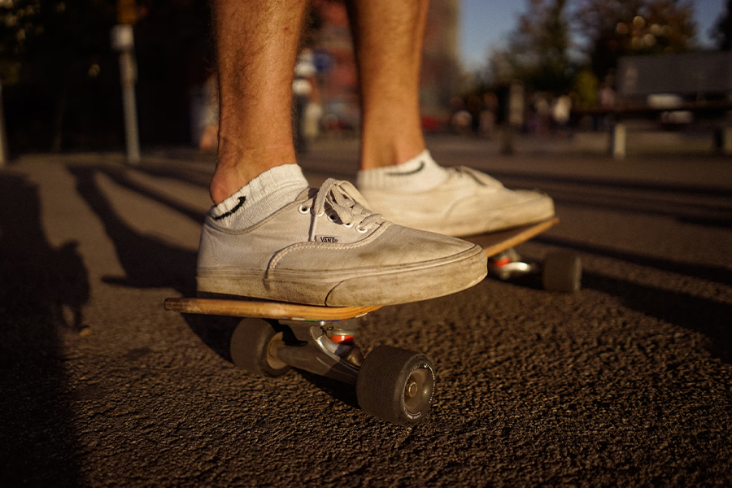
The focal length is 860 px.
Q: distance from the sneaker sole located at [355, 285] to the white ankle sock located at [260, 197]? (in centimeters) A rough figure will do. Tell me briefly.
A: It's about 15 cm.
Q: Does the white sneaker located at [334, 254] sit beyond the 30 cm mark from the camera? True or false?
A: true
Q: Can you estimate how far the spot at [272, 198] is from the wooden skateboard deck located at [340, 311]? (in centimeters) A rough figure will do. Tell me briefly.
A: They're about 15 cm apart.
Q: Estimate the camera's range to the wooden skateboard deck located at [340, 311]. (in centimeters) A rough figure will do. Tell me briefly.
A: Depth: 82 cm.
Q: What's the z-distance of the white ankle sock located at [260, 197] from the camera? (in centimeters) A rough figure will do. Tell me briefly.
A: The camera is 88 cm from the white ankle sock located at [260, 197].
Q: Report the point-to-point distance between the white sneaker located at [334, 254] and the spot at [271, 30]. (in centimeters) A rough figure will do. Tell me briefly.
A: About 24 cm apart.
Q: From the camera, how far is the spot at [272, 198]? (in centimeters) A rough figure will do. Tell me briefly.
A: That's 88 cm.
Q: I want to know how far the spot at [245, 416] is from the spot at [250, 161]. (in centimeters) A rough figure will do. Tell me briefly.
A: They're about 26 cm apart.
